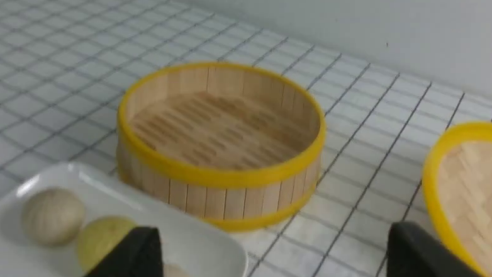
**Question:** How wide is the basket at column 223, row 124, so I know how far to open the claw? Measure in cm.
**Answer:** Roughly 20.2 cm

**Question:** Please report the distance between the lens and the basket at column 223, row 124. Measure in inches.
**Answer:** Roughly 26.2 in

